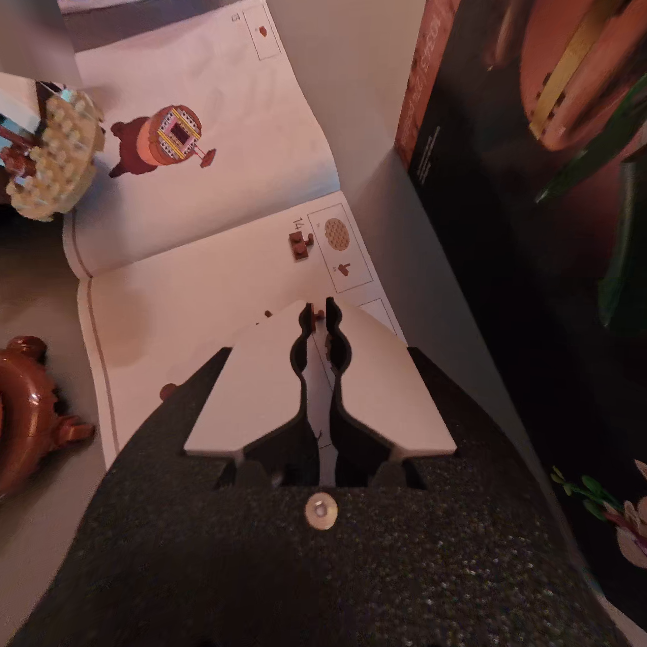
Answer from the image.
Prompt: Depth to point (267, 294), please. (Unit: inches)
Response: Roughly 6.4 in from the viewpoint.

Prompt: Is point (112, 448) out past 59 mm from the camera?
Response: yep

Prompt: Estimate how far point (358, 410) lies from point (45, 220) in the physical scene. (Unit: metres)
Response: About 0.122 m.

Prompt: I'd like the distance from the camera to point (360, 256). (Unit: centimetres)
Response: Maybe 16.5 cm.

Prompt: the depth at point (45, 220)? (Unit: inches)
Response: Point (45, 220) sits about 3.7 in away.

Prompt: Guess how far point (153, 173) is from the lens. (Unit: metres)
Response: Roughly 0.184 m.

